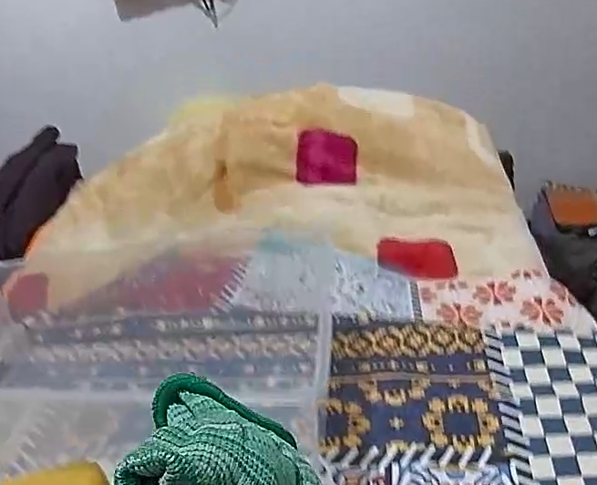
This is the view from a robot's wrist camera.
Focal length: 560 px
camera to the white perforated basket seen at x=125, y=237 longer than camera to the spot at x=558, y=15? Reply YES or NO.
This image doesn't seem to have a white perforated basket in it.
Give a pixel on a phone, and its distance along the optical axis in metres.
I can't spot any phone.
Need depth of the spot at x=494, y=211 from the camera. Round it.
Around 0.73 m.
